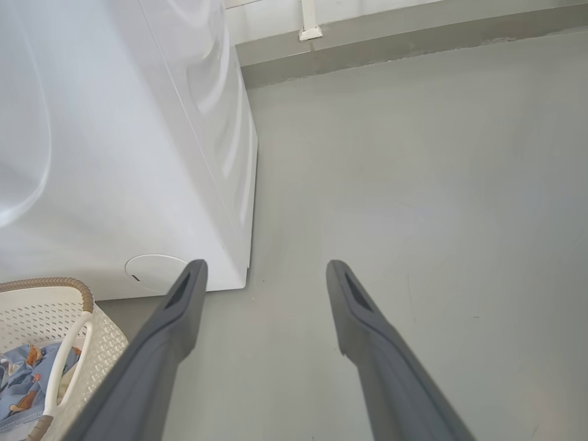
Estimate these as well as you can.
The basket at (7, 288) is at a depth of 13.7 inches.
The distance from the camera to the white washing machine at (109, 152) comes out to 9.5 inches.
Looking through the camera, the spot at pixel (228, 401) is about 13.5 inches away.
Comparing the spot at pixel (58, 70) and the wall skirting at (417, 42), the more distant object is the wall skirting at (417, 42).
